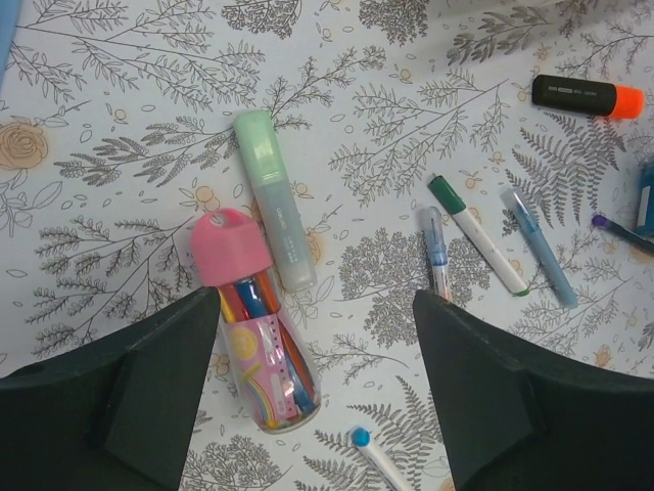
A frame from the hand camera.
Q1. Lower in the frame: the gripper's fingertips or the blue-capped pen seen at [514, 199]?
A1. The gripper's fingertips

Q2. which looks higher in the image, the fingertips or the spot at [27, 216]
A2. The spot at [27, 216]

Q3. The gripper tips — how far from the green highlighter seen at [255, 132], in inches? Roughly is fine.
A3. 5

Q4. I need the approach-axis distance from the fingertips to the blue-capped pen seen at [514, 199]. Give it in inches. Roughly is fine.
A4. 6

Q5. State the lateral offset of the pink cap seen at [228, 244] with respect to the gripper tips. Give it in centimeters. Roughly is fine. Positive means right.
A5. -5

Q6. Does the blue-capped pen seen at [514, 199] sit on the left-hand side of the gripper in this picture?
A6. No

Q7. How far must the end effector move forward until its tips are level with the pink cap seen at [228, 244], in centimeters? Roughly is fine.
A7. 6

